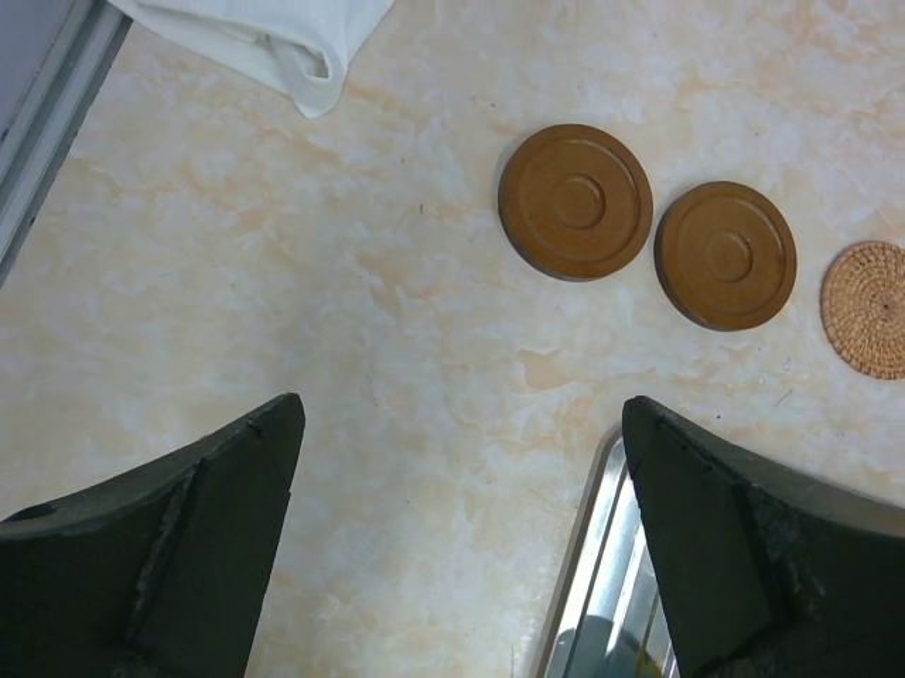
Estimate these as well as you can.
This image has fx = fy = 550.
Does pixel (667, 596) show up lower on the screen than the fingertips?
Yes.
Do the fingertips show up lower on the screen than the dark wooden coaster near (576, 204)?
Yes.
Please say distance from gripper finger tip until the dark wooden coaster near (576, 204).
It measures 26.8 centimeters.
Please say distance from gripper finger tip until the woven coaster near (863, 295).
It measures 41.2 centimeters.
